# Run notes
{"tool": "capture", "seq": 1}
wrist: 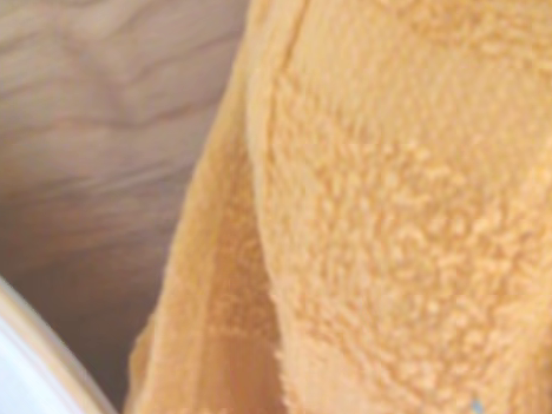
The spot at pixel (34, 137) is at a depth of 14.4 cm.
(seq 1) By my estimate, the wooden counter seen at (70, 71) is 13.9 cm from the camera.
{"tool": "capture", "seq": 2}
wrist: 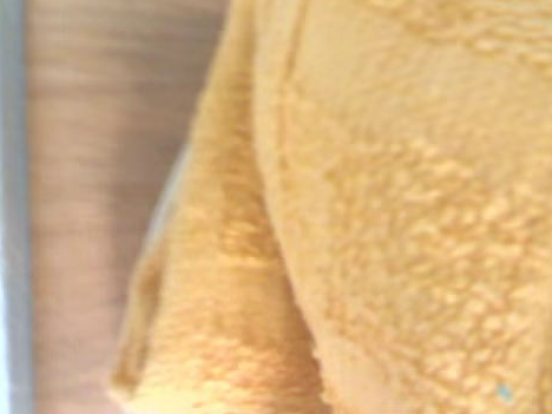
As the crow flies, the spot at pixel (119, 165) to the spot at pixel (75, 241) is 2.2 cm.
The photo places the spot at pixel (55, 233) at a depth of 17.6 cm.
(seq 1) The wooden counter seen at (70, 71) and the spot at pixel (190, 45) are 2.4 cm apart.
